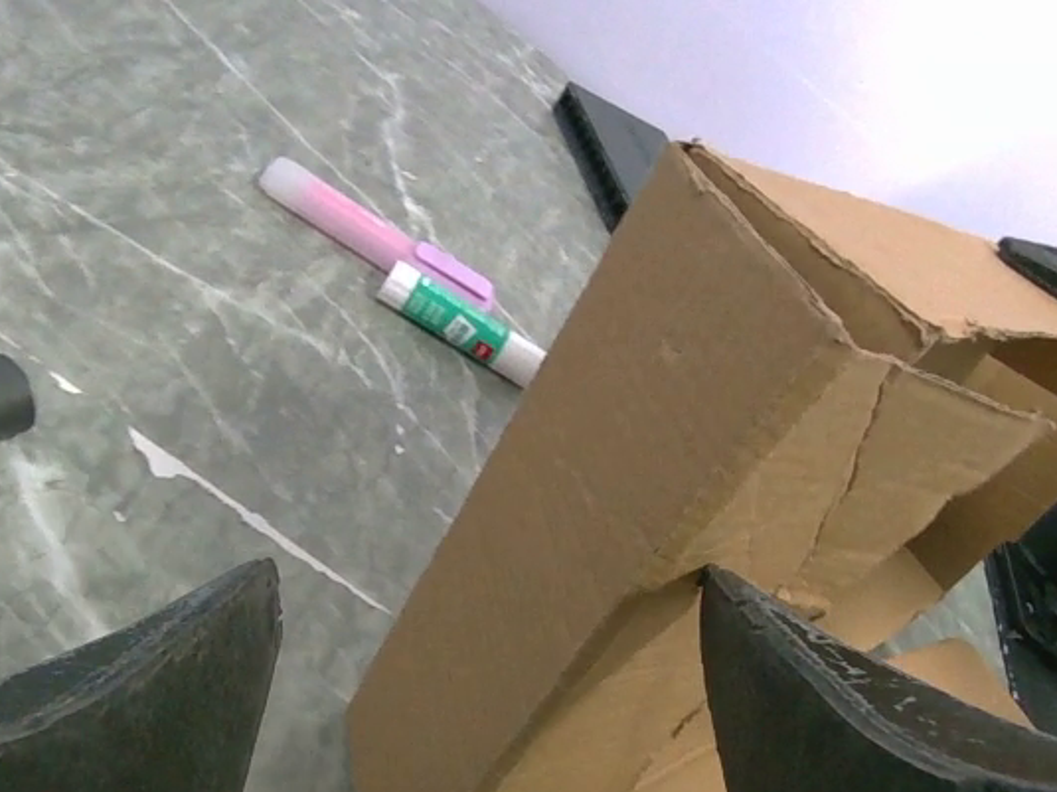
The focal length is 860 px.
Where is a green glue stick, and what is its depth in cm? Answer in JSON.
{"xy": [409, 295], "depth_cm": 37.5}
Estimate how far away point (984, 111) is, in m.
0.72
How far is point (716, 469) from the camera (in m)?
0.14
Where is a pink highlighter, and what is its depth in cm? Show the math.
Position in the image: (311, 198)
Edges: (263, 172), (491, 306)
Size in pixels = √((491 − 263)² + (306 − 172)²) = 264 px
Physical size ≈ 11.8 cm
Distance from the camera = focal length × physical size / size in pixels = 860 × 11.8 / 264 = 38.4 cm
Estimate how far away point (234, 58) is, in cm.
44.2
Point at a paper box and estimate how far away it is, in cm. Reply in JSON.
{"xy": [811, 415], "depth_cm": 12.9}
